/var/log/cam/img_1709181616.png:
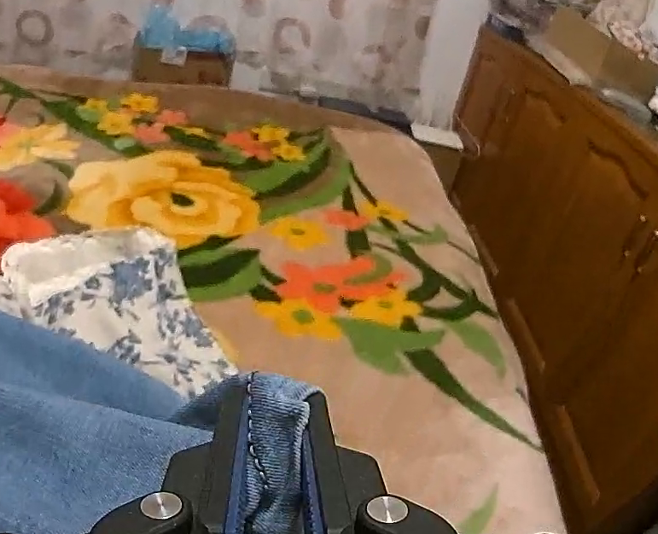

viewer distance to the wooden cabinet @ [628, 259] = 100.7 cm
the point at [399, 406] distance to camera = 56.1 cm
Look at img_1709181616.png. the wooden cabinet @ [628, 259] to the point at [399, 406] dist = 74.4 cm
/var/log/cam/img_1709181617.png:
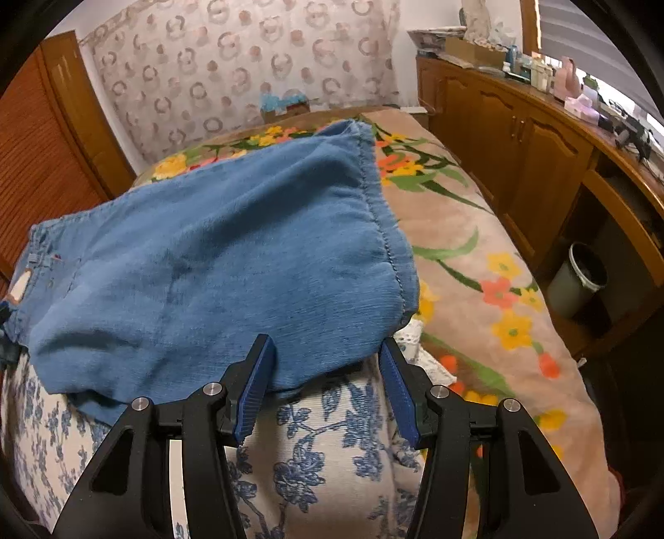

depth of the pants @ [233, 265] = 14.3 cm
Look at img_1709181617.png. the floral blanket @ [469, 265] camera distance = 44.6 cm
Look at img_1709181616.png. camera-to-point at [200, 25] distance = 164.4 cm
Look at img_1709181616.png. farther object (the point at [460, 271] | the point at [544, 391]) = The point at [544, 391]
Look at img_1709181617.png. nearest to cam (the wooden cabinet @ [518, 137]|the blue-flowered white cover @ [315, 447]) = The blue-flowered white cover
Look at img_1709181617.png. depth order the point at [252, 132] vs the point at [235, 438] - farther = The point at [252, 132]
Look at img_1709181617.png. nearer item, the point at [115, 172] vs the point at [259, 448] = The point at [259, 448]
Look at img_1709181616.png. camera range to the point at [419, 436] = 53.4 cm
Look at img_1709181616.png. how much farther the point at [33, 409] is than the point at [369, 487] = 4.8 cm
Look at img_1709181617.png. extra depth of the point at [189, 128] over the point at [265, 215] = 141.0 cm
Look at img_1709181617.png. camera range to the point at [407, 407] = 7.2 cm
